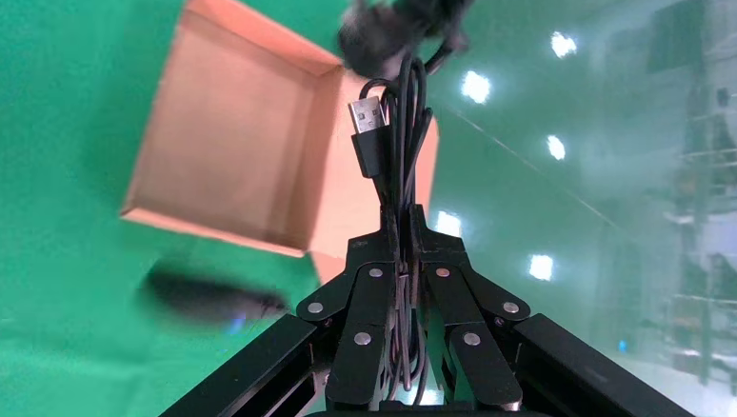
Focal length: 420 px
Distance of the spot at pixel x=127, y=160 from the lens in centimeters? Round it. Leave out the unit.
39
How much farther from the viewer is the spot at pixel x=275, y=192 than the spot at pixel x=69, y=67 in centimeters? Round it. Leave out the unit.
11
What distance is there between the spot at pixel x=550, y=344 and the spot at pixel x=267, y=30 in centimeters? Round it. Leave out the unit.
46
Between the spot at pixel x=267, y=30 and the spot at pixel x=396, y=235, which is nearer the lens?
spot at pixel x=396, y=235
